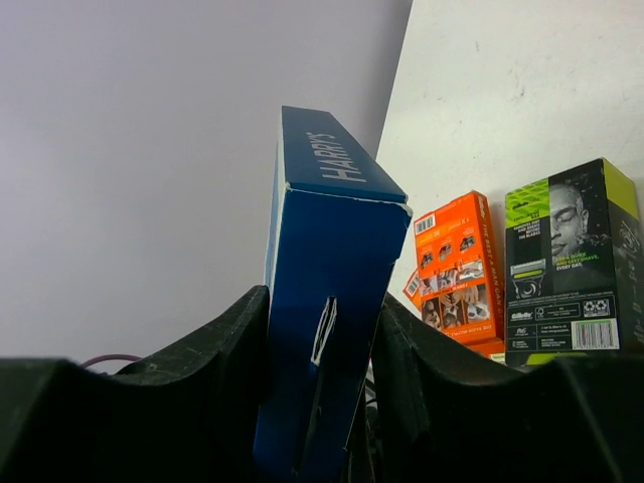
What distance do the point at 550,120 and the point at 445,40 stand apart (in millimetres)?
275

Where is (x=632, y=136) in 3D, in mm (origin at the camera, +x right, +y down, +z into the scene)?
(299, -99, 374)

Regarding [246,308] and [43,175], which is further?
[43,175]

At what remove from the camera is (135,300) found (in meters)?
0.610

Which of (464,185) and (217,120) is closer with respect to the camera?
(464,185)

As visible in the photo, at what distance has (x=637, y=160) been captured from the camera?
0.367 meters

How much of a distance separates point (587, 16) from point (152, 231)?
632mm

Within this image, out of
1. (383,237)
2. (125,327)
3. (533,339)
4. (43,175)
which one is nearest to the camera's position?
(383,237)

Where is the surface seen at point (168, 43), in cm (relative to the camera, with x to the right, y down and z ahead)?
(-23.0, -29.8, 59.6)

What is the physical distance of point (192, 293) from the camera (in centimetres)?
65.0

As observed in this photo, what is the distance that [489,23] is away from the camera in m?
0.566

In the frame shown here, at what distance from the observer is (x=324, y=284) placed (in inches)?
4.43

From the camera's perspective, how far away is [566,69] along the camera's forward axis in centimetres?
44.9

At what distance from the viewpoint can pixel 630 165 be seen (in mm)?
371

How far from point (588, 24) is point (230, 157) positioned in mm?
509

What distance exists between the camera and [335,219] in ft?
0.346

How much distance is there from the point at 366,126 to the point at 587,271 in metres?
0.536

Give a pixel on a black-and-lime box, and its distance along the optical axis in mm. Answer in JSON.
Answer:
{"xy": [574, 263], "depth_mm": 331}
